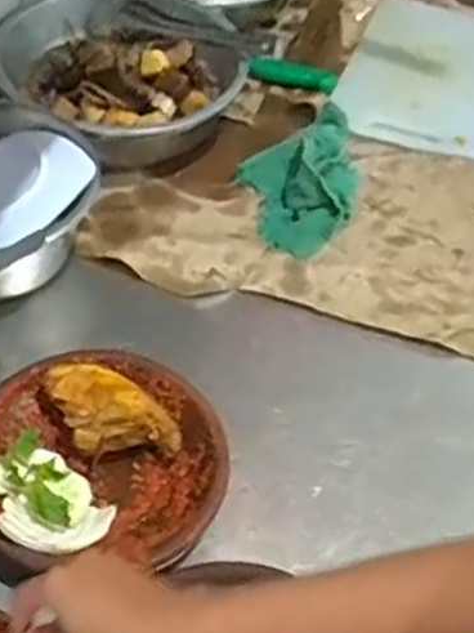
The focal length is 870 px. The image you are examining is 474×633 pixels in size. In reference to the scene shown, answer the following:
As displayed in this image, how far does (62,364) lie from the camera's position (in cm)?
70.5

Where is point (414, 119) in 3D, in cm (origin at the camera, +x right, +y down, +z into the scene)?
(20.4, -22.6, 106.9)

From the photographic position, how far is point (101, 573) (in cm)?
50.4

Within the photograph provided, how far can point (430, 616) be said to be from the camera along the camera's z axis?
1.426 feet

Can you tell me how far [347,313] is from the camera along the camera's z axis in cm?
83.6

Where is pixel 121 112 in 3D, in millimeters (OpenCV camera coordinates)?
(-119, -206, 918)

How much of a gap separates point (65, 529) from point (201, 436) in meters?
0.133

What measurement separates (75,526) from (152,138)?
435mm

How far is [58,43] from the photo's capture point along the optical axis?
1050 mm

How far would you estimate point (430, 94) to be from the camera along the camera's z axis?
111.1 centimetres

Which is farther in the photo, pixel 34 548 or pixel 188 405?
pixel 188 405

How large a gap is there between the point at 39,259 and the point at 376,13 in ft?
2.122

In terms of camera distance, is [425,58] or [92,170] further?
[425,58]

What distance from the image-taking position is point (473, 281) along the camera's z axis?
86.9cm

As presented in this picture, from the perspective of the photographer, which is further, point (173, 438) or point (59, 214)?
point (59, 214)

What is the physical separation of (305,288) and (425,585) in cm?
44.8

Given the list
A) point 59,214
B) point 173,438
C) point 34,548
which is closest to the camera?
point 34,548

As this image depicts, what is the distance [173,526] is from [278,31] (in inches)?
30.33

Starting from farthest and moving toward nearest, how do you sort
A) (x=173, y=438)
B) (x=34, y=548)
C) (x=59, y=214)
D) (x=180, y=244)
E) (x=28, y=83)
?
(x=28, y=83) > (x=180, y=244) > (x=59, y=214) > (x=173, y=438) > (x=34, y=548)

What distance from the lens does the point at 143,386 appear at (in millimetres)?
718

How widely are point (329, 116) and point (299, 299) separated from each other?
25.4 centimetres

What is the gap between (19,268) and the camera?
0.790 metres

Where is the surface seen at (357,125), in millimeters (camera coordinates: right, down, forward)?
(136, -215, 1046)
